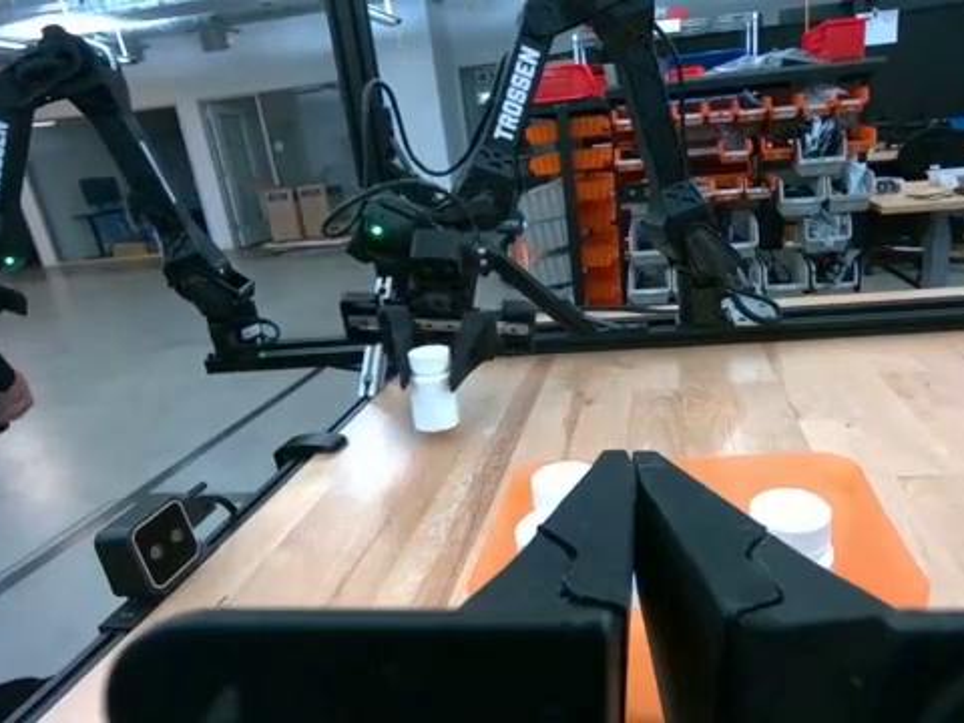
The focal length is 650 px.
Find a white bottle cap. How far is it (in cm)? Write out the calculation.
Pixel: (794, 513)
Edge pixels: (757, 494), (830, 536)
Span in the image = √((830 - 757)² + (536 - 494)²) = 84 px
True span ≈ 3.9 cm
Distance = focal length × true span / span in the image = 650 × 3.9 / 84 = 30.2 cm
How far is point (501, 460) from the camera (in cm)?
53.3
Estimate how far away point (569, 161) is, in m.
2.488
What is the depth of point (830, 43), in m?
2.277
